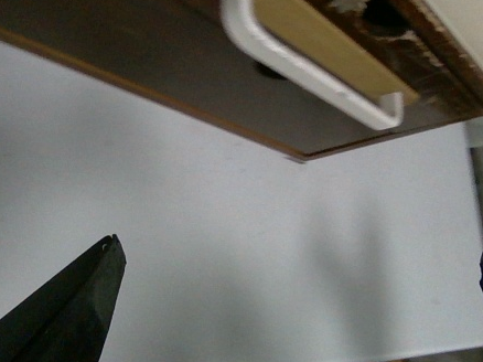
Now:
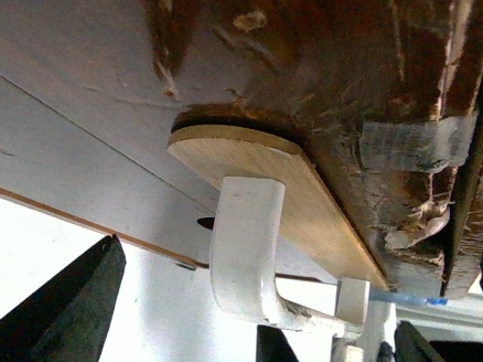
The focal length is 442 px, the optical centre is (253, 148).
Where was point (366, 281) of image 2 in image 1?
[395, 92]
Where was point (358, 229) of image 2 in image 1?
[326, 13]
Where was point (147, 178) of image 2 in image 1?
[210, 26]
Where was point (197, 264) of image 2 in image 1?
[305, 155]
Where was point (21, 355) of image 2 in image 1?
on the gripper
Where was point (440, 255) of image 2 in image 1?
[407, 31]
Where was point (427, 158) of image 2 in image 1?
out of view
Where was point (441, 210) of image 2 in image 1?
out of view
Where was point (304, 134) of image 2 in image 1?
out of view
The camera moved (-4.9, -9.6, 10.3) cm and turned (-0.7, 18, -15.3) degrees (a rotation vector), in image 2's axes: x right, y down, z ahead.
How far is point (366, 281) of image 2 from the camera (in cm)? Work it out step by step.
Same point in image 1: (395, 92)
Lens distortion: small
Without the rotation = (395, 92) rotated by (0.7, -18, 15.3) degrees = (263, 109)
Shift in y = 109 - 281 = -172 px
Pixels from centre = 109 - 148 = -39 px
Depth = (focal length * move down - pixels from centre * move ahead) / shift = (442 * (-9.6) - (-39) * 10.3) / (-172) = (-4243.2 - (-401.7)) / (-172) = -3841.5 / (-172) = 22.3 cm
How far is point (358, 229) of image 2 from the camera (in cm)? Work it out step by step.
Same point in image 1: (326, 13)
Lens distortion: small
Without the rotation = (326, 13) rotated by (0.7, -18, 15.3) degrees = (221, 15)
Shift in y = 15 - 229 = -214 px
Pixels from centre = 15 - 148 = -133 px
Depth = (focal length * move down - pixels from centre * move ahead) / shift = (442 * (-9.6) - (-133) * 10.3) / (-214) = (-4243.2 - (-1369.9)) / (-214) = -2873.3 / (-214) = 13.4 cm
